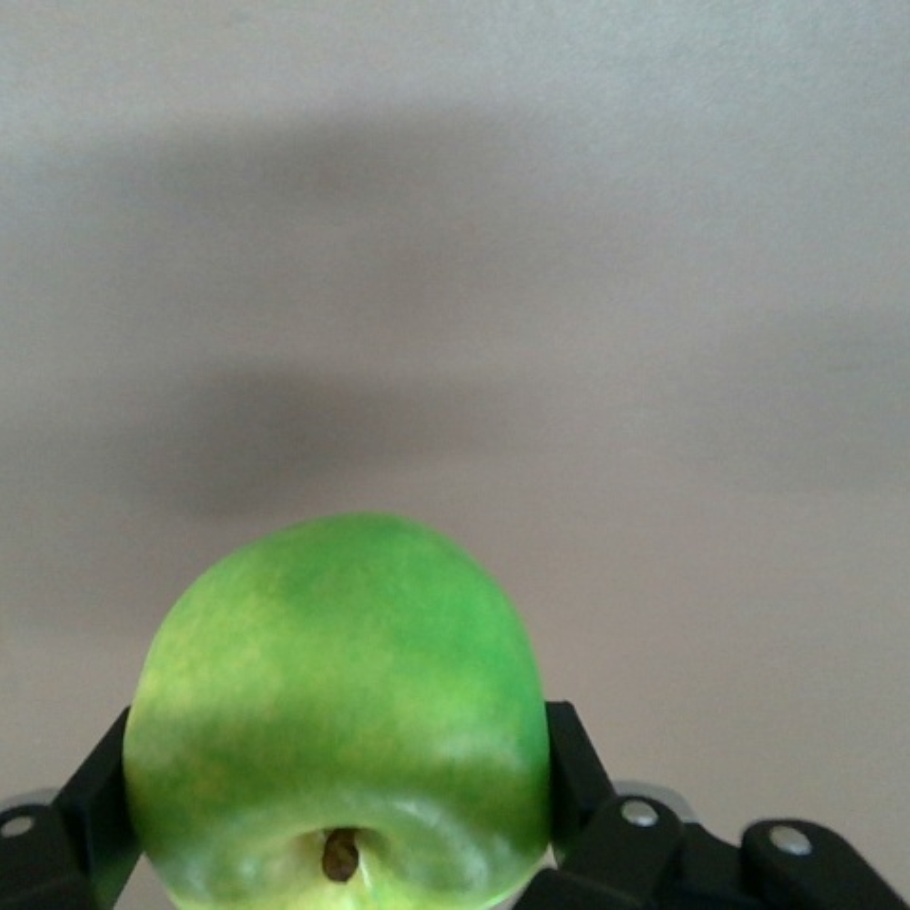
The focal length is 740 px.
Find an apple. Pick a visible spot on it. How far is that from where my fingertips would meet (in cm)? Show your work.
Where the fingertips would meet: at (350, 725), depth: about 16.4 cm
Apple: at (338, 747), depth: about 11.1 cm
Ahead = object depth - fingertip depth = 11.1 - 16.4 = -5.3 cm
Right of the fingertips: about 0.2 cm
Down from the fingertips: about -1.6 cm
Straight-line distance = sqrt(ahead^2 + right^2 + down^2) = sqrt((-5.3)^2 + 0.2^2 + (-1.6)^2) = 5.5 cm
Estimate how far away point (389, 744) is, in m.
0.112
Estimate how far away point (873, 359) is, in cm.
30.9
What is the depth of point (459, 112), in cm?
28.4
